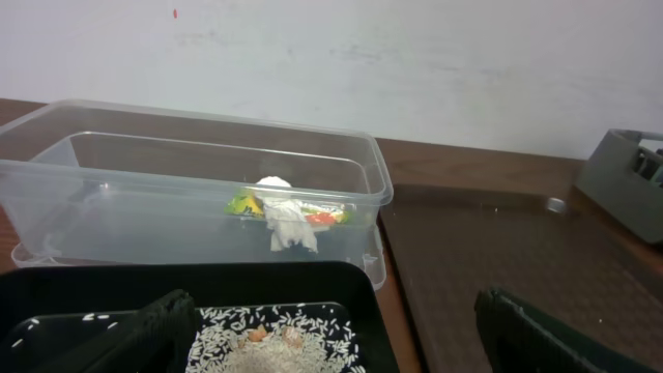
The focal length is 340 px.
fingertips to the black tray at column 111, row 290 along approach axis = 4.5 in
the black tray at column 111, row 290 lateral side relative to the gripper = left
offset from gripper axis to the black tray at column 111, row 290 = 6.4 in left / 4.1 in down
